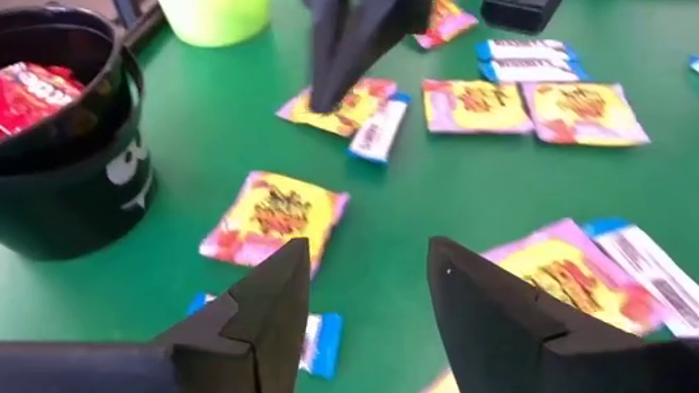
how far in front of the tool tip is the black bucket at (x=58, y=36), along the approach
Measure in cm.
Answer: 19.8cm
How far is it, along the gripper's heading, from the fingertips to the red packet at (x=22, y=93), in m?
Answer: 0.146m
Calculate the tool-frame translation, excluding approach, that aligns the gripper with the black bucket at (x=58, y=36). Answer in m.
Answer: 0.194m to the left, then 0.053m up
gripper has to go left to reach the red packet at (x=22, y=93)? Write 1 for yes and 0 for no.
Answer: 1
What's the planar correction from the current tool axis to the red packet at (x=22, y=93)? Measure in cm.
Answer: 18.9cm to the left, then 2.2cm up
